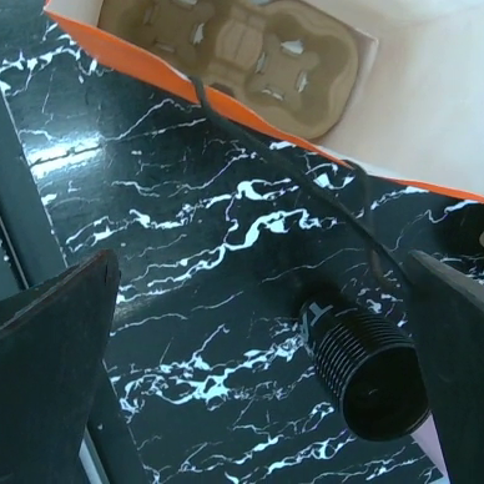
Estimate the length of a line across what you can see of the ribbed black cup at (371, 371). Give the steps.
True size: about 14.4 cm
Edge pixels: (325, 292), (408, 433)
Size in pixels = sqrt((408 - 325)^2 + (433 - 292)^2) = 164 px
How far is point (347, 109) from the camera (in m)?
0.438
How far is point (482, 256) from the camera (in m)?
0.562
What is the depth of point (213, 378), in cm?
50.6
